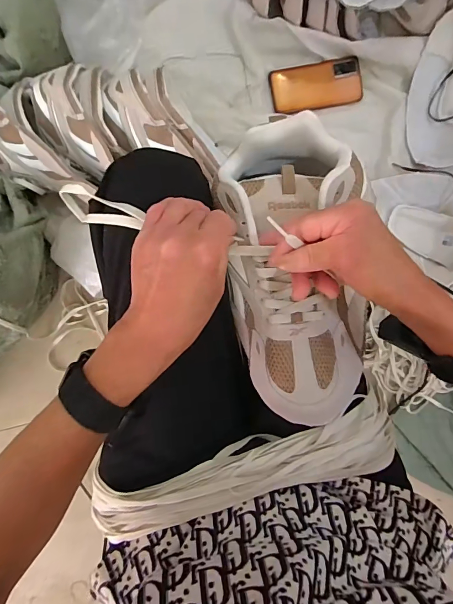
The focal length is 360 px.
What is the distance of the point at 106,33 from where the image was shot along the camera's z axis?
600 mm

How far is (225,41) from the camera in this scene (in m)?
0.65

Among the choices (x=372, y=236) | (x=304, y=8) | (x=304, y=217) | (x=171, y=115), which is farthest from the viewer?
(x=304, y=8)

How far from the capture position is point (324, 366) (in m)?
0.32

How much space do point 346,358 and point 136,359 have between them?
19.2 centimetres

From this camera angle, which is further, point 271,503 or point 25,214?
point 25,214

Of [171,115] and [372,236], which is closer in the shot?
[372,236]

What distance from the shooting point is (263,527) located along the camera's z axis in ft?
1.02

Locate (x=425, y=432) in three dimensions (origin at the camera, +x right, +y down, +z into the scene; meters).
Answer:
(0.401, 0.262, 0.706)

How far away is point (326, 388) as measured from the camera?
317 mm

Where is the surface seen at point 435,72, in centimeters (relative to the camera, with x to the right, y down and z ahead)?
(36.9, -40.3, 63.0)

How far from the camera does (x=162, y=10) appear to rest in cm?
62.0

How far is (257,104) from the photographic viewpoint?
66.8 centimetres

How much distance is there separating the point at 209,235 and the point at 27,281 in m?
0.42

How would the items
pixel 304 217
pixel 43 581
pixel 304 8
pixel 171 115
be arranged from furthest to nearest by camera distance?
pixel 43 581 → pixel 304 8 → pixel 171 115 → pixel 304 217

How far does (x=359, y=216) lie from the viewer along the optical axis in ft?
0.78

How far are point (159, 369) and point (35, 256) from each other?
40.4cm

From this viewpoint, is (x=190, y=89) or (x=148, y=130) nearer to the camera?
(x=148, y=130)

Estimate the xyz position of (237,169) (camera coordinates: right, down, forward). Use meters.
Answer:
(0.011, -0.123, 0.342)

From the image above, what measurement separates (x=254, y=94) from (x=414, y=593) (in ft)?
2.35

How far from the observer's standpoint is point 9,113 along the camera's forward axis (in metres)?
0.52

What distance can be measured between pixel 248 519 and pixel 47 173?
0.54m

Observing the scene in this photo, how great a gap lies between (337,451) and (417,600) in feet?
0.41
